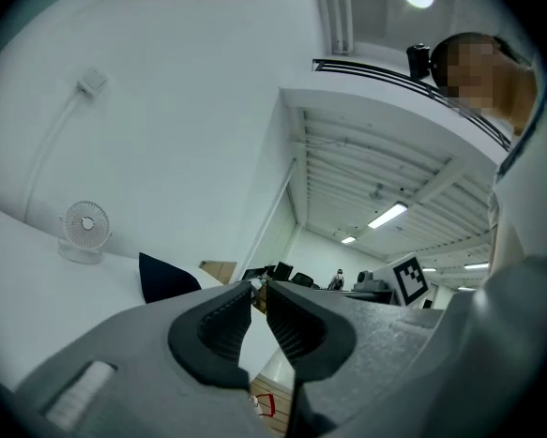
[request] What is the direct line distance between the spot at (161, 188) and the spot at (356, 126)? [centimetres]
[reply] 193
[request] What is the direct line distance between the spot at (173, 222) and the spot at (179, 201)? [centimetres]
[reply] 13
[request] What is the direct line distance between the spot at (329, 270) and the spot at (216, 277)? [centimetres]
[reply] 417
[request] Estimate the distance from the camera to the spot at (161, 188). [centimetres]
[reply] 55
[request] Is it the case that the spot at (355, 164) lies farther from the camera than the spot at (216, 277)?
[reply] Yes.
